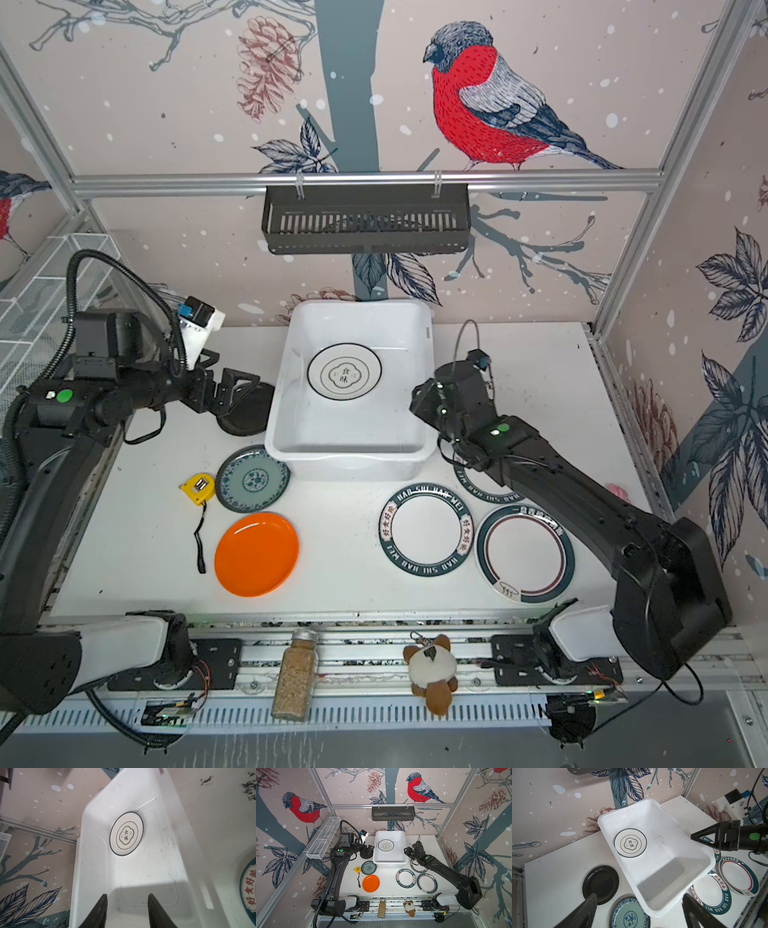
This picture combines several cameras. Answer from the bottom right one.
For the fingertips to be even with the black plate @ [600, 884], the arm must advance 8.8 inches.
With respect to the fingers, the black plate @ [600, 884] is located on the left.
